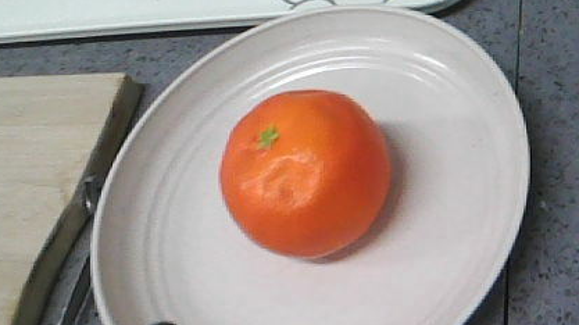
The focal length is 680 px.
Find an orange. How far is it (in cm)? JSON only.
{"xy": [304, 167], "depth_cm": 25.5}
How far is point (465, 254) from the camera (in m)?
0.271
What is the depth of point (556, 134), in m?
0.295
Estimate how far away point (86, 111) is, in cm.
36.8
